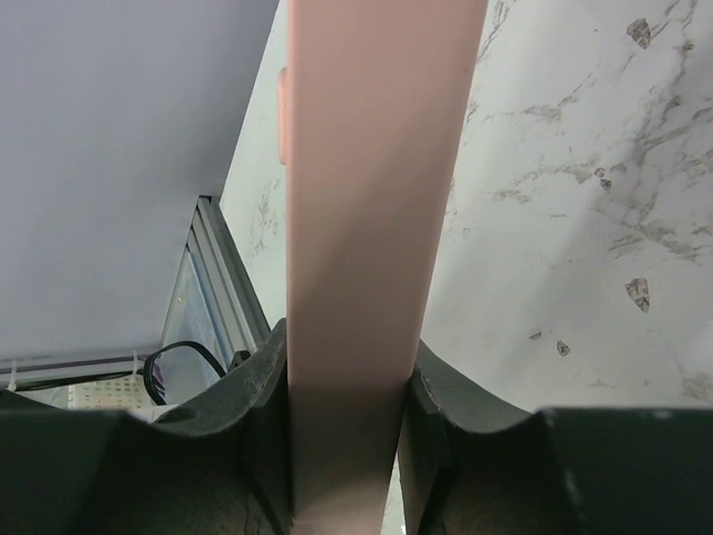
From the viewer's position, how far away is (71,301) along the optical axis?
54.7cm

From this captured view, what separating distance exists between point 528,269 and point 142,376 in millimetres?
641

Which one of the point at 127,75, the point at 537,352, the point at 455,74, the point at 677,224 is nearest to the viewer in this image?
the point at 455,74

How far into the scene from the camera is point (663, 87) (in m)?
0.136

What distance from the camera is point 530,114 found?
173 mm

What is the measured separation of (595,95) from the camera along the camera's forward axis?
0.501 ft

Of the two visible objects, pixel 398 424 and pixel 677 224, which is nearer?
pixel 398 424

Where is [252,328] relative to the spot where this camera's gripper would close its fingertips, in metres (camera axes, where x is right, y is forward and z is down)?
(-0.091, 0.246, 0.033)

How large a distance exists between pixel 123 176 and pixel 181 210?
7.7 centimetres

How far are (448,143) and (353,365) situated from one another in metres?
0.047

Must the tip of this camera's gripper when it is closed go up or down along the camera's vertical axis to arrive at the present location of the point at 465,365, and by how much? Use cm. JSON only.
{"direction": "down", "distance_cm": 2.3}

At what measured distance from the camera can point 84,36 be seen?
0.363 m

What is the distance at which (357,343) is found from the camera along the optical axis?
0.087m

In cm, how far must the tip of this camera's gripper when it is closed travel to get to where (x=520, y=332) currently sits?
7.5

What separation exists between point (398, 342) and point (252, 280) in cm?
32.1

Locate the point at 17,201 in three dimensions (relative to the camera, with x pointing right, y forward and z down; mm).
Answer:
(-339, 433, -68)

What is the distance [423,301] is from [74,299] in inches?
23.30

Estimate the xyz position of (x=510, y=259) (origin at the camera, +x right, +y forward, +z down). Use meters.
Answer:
(0.065, 0.180, -0.004)

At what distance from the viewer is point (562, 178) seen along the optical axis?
0.163 meters

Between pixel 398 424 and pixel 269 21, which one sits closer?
pixel 398 424

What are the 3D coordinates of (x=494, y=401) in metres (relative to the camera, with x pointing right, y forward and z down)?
(0.026, 0.081, 0.025)

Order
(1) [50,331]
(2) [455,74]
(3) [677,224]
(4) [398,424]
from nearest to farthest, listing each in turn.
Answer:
(2) [455,74] < (4) [398,424] < (3) [677,224] < (1) [50,331]

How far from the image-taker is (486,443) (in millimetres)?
48

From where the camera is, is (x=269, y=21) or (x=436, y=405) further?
(x=269, y=21)

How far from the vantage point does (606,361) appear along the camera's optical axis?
0.491ft

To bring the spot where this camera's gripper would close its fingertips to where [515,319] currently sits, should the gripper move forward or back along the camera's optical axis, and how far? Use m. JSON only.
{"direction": "forward", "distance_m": 0.029}

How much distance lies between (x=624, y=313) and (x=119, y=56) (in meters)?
0.435
